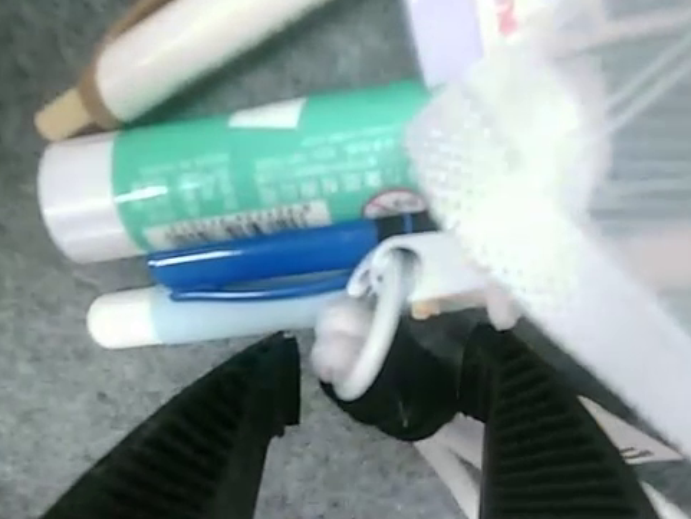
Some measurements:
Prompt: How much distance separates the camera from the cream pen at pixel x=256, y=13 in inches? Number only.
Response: 3.5

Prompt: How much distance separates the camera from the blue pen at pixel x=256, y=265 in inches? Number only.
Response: 4.2

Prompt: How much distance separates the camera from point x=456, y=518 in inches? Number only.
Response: 6.3

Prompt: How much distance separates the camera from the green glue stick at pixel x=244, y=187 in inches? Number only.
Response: 3.6

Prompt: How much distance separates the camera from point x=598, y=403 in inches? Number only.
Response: 5.5

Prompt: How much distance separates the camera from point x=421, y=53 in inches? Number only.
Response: 3.4

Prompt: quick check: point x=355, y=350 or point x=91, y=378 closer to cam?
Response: point x=355, y=350

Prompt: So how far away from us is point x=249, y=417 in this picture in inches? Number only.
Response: 4.3

